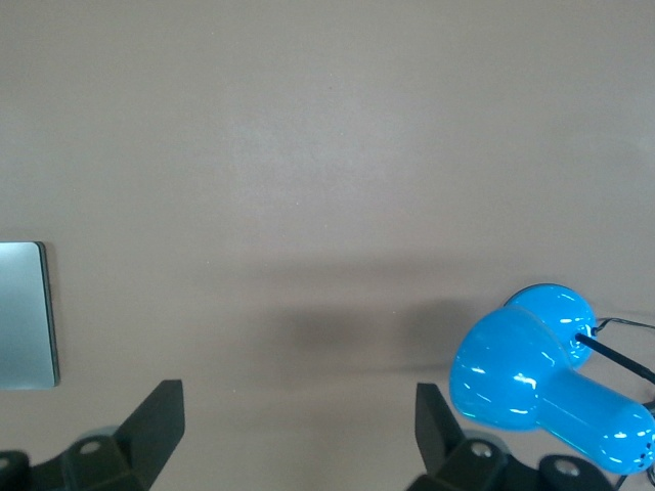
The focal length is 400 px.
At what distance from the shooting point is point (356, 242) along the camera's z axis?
0.542 meters

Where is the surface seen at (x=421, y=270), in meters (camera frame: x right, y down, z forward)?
(0.125, 0.032, 0.546)

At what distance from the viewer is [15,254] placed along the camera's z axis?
0.537 meters

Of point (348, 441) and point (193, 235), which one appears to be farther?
point (348, 441)

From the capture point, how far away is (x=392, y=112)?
520 mm

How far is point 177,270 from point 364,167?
0.963 ft

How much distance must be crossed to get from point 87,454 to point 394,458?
1.863 ft

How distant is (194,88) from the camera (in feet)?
1.699

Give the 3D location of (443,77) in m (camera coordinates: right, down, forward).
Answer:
(0.148, -0.222, 0.514)

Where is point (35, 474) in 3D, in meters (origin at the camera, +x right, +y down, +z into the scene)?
(-0.075, 0.058, 0.100)

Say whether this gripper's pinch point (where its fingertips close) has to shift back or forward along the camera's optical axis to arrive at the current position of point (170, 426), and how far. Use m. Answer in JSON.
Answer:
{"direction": "back", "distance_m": 0.026}

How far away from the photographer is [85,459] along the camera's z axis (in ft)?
0.324

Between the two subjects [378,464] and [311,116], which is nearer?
[311,116]

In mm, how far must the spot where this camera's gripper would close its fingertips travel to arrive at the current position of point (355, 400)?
440

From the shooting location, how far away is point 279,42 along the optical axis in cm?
51.0

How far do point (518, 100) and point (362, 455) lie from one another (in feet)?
1.780

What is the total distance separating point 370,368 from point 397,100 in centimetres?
37.0

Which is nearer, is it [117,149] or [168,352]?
[117,149]

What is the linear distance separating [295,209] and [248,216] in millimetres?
65

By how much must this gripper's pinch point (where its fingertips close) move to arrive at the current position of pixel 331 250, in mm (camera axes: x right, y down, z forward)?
(12, -56, 380)

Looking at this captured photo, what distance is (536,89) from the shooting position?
0.516m

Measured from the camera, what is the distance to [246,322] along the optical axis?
557mm

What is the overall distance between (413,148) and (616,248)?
31.3cm

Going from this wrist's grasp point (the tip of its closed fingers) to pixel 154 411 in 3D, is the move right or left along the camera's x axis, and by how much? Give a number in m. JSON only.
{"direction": "left", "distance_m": 0.045}

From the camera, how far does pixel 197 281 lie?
1.804 ft
